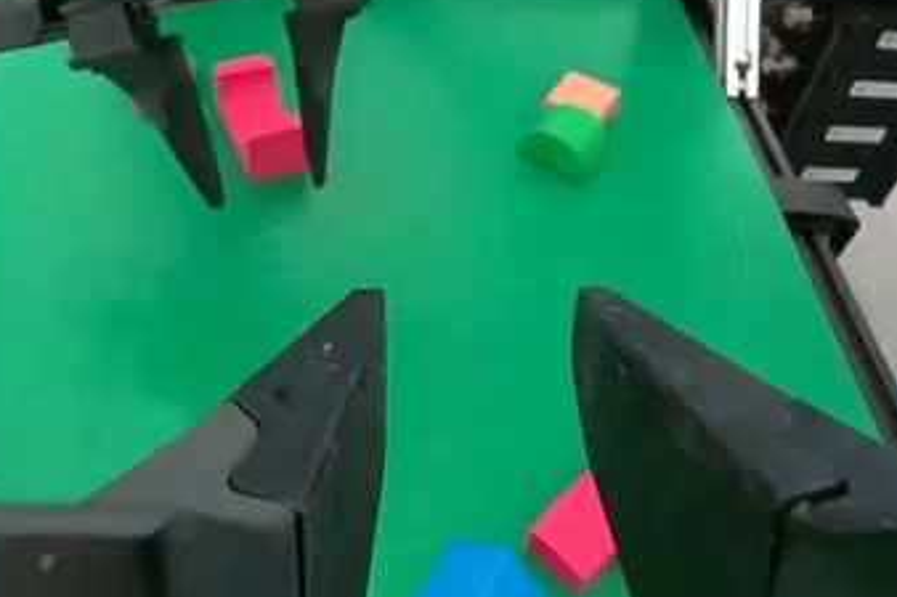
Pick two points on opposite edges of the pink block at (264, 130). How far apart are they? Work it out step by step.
Actual size: about 6.6 cm
Opposite edges: (240, 58), (280, 177)
Apparent size = sqrt((280 - 240)^2 + (177 - 58)^2) = 126 px
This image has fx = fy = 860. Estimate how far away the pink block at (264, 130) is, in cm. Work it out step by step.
Depth = focal length * actual size / apparent size = 860 * 6.6 / 126 = 45.0 cm
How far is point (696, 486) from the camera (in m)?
0.071
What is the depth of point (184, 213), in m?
0.418
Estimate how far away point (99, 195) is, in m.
0.423
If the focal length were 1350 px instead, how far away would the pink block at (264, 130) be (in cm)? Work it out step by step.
Depth = focal length * actual size / apparent size = 1350 * 6.6 / 126 = 70.7 cm
